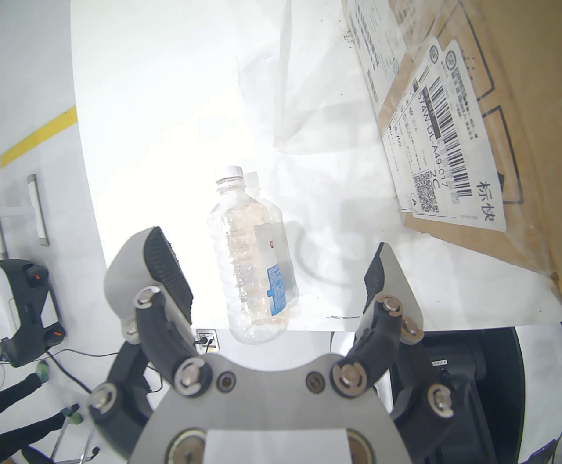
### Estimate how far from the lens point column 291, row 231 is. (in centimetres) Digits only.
22.5

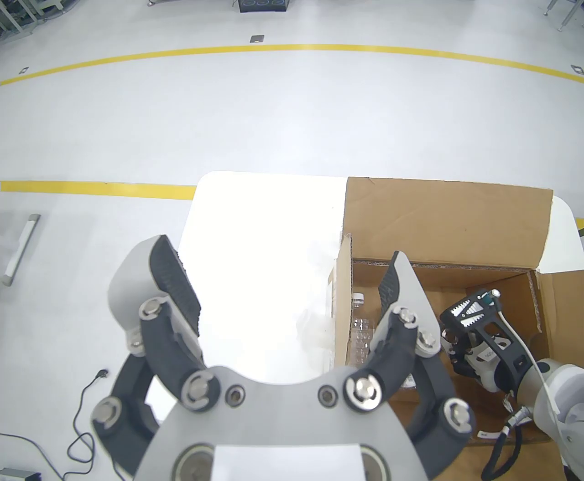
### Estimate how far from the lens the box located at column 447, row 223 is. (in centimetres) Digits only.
30.3

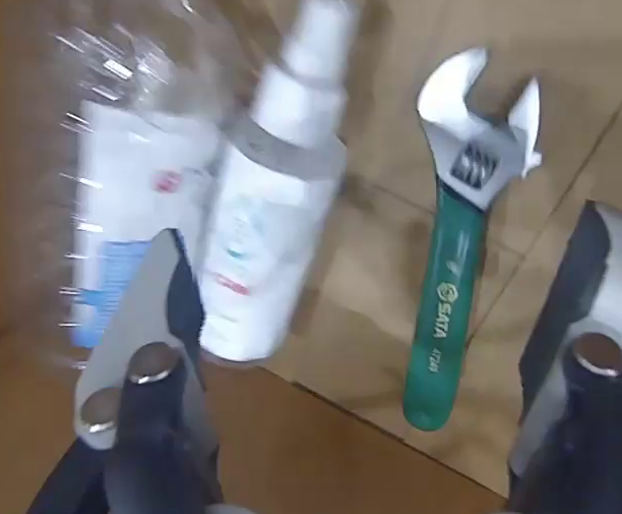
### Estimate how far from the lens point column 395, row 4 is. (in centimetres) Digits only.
14.5

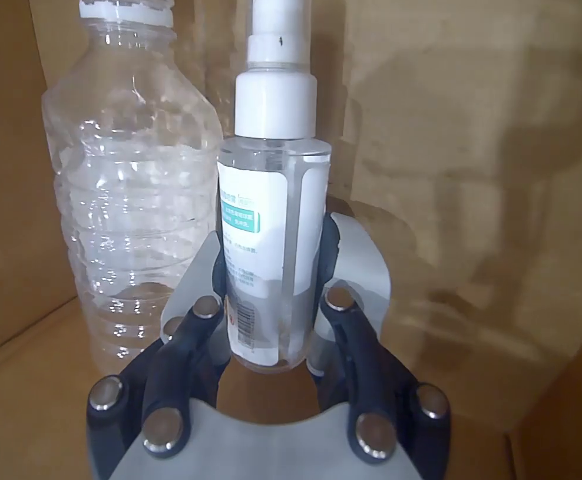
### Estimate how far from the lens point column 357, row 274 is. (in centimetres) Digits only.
9.3

